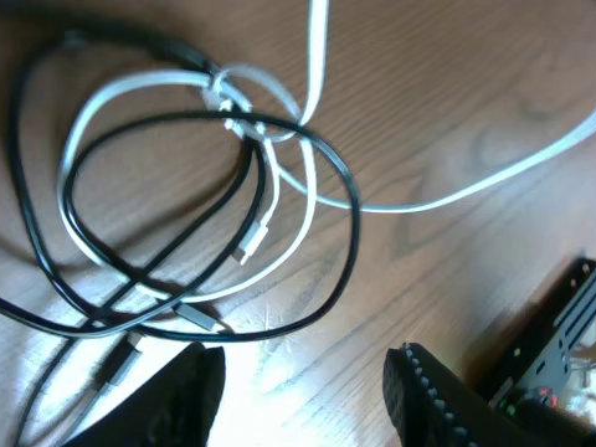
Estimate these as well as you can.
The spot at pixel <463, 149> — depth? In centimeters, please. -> 30.4
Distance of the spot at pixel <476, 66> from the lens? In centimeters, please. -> 29.7
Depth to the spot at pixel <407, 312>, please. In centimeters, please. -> 30.0
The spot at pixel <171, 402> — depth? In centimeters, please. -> 7.0
